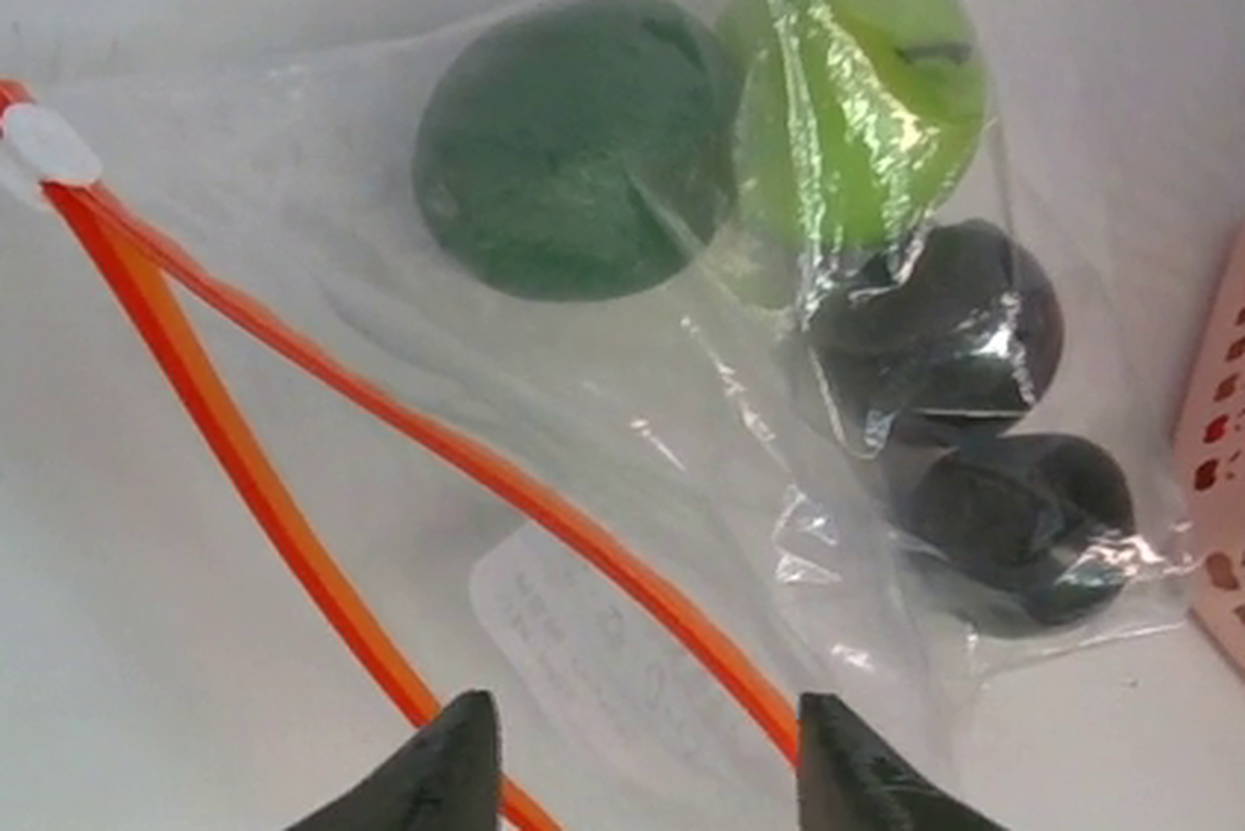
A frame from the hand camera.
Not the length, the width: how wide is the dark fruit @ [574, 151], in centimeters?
About 7 cm.
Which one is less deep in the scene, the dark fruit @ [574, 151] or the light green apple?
The dark fruit.
